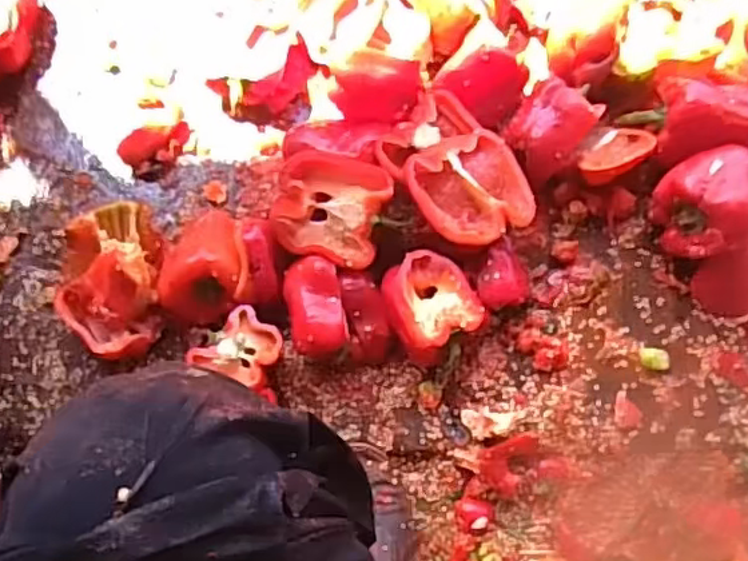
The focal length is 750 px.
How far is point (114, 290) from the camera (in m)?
0.63
